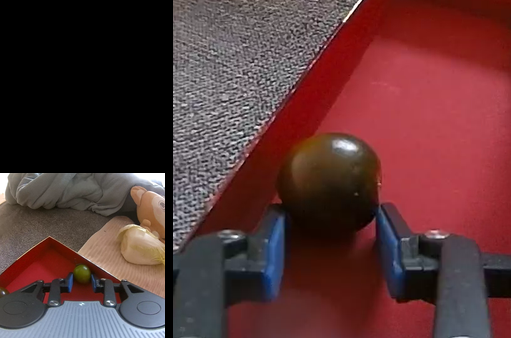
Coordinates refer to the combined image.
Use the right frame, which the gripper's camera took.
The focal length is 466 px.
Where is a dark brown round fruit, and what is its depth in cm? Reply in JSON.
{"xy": [329, 185], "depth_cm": 14.6}
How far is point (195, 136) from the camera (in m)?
0.207
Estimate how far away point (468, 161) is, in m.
0.192
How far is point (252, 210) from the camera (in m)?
0.161
